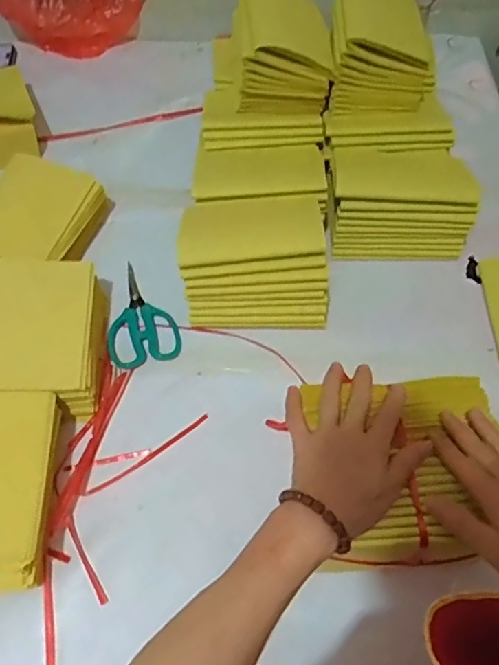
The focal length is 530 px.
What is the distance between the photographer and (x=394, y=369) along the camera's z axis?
0.689 meters

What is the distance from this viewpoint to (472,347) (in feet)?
2.156

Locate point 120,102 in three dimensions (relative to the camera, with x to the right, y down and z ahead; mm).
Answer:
(-250, -448, 1037)

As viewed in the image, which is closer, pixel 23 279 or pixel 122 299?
pixel 23 279

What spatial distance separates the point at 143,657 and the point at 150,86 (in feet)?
3.103

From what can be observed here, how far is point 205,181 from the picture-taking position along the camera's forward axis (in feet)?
2.166

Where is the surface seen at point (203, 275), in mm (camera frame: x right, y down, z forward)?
(-51, -62, 587)

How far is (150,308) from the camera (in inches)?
25.94

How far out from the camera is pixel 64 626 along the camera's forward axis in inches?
18.84

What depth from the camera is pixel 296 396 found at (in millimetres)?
466

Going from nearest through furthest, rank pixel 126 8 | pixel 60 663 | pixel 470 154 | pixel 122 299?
pixel 60 663, pixel 122 299, pixel 470 154, pixel 126 8

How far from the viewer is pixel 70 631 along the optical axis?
1.563 ft

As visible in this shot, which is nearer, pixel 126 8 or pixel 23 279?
pixel 23 279

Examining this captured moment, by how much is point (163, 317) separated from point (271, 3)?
1.406ft

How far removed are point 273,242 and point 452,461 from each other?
28.7cm

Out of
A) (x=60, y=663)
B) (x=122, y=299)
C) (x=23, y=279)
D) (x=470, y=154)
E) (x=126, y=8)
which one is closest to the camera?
(x=60, y=663)

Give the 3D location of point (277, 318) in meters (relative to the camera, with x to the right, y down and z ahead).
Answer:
(0.033, -0.016, 0.625)

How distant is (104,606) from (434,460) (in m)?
0.323

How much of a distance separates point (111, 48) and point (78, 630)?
37.29 inches

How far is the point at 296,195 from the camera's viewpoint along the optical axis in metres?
0.632

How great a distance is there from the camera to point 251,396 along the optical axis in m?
0.585

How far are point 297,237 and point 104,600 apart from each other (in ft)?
1.321

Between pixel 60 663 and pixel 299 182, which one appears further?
pixel 299 182
